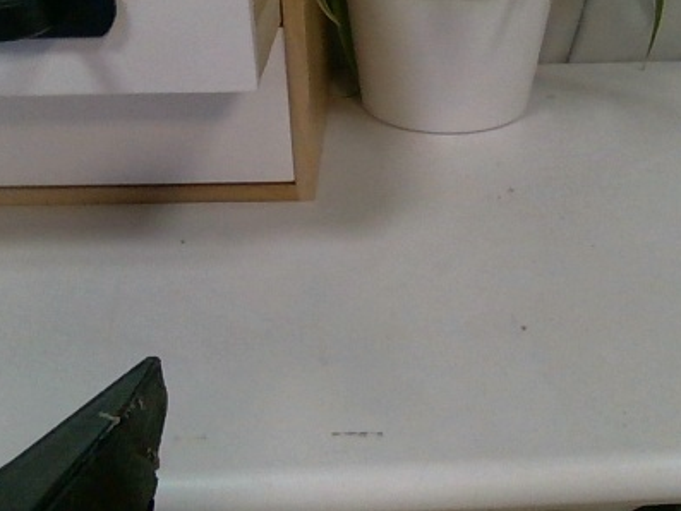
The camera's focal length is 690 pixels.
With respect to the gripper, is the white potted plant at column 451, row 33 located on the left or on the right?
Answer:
Right, no doubt.
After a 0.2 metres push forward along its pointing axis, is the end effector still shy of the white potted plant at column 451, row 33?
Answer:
yes
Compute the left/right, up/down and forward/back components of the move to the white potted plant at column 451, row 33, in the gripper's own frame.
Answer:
It's 0.045 metres to the right, 0.057 metres down and 0.408 metres forward in the gripper's frame.
